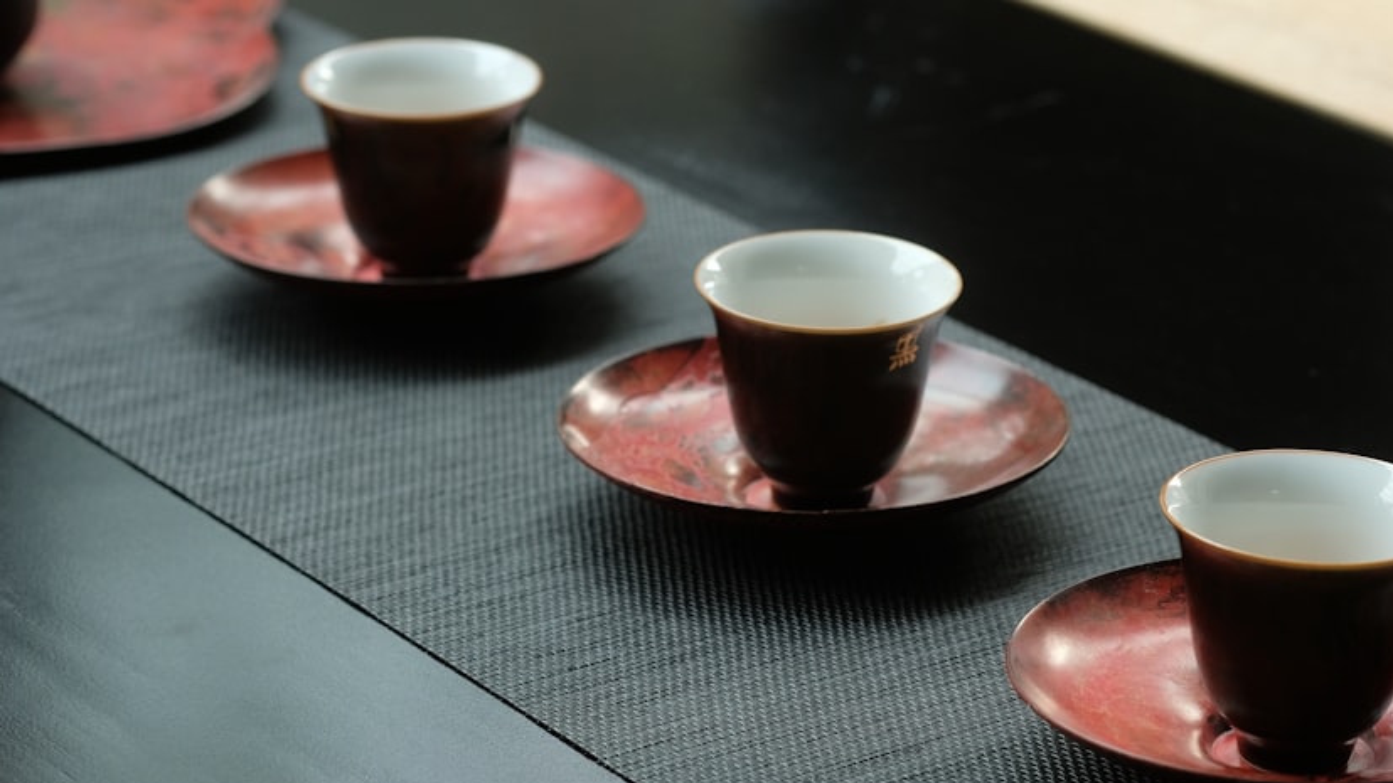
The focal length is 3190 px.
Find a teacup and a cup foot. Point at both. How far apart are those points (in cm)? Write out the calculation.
Teacup: pixel (1304, 591), depth ≈ 61.4 cm
Cup foot: pixel (1296, 756), depth ≈ 63.6 cm
Gap in the image plane ≈ 3.4 cm
Depth gap = 63.6 - 61.4 = 2.2 cm
Straight-line distance = √(gap in the image plane² + depth gap²) = √(3.4² + 2.2²) = 4.0 cm
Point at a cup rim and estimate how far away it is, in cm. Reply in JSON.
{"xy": [1314, 563], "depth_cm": 61.4}
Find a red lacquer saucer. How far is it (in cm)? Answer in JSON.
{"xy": [1173, 719], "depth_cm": 65.3}
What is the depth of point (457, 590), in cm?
72.9
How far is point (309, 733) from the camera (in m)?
0.666
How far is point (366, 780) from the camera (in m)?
0.649
